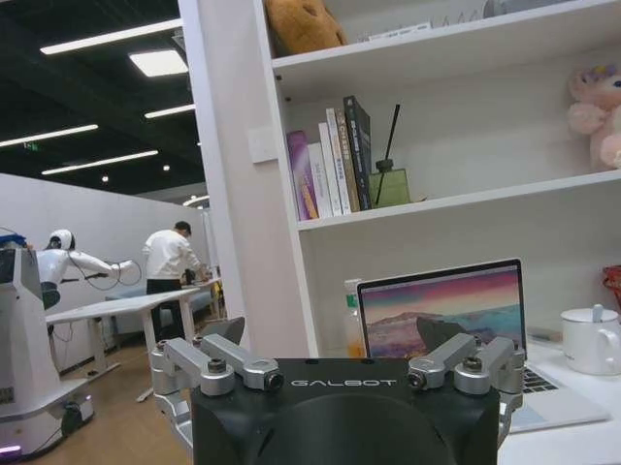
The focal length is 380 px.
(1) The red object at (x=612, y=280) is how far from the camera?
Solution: It's 35.8 inches away.
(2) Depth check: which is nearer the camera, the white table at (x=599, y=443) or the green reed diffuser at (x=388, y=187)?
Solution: Should be the white table.
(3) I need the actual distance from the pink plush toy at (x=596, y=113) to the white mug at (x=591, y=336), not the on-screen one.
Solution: Close to 21.0 inches.
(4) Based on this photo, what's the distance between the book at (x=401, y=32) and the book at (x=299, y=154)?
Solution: roughly 14.1 inches
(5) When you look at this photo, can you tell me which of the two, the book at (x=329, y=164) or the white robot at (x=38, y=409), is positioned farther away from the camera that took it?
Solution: The white robot, it's more distant.
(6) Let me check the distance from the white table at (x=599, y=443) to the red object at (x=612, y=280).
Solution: Around 23.5 inches, point to point.
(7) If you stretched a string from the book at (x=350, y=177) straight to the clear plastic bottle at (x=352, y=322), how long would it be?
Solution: Somewhere around 12.4 inches.
